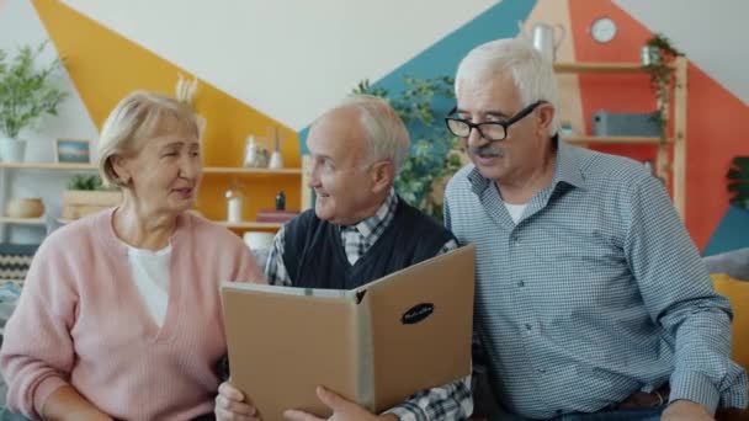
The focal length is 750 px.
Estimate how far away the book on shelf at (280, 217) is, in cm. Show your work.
Endpoints: (256, 213), (297, 214)
Physical size ≈ 24.5 cm
Size in the image = √((297 - 256)² + (214 - 213)²) = 41 px
Depth = focal length · physical size / size in the image = 750 · 24.5 / 41 = 448.2 cm
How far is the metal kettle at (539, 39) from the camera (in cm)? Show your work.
Endpoints: (517, 37), (565, 37)
Physical size ≈ 28.1 cm
Size in the image = 565 - 517 = 48 px
Depth = focal length · physical size / size in the image = 750 · 28.1 / 48 = 439.1 cm
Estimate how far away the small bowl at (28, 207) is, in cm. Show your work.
Endpoints: (7, 207), (45, 207)
Physical size ≈ 22.7 cm
Size in the image = 45 - 7 = 38 px
Depth = focal length · physical size / size in the image = 750 · 22.7 / 38 = 448.0 cm
